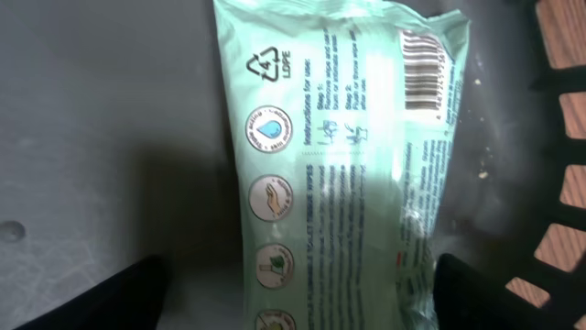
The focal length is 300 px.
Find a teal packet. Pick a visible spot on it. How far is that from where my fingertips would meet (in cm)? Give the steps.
Where the fingertips would meet: pixel (291, 271), depth ~ 9.5 cm
Teal packet: pixel (342, 68), depth ~ 7.6 cm
Forward = object depth - fingertip depth = 7.6 - 9.5 = -1.9 cm
Right of the fingertips ~ 1.3 cm
Down from the fingertips ~ -5.9 cm
Straight-line distance = sqrt(forward**2 + right**2 + down**2) = sqrt((-1.9)**2 + 1.3**2 + (-5.9)**2) = 6.3 cm
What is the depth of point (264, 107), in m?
0.074
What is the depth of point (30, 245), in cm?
8.6
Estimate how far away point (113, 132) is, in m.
0.087
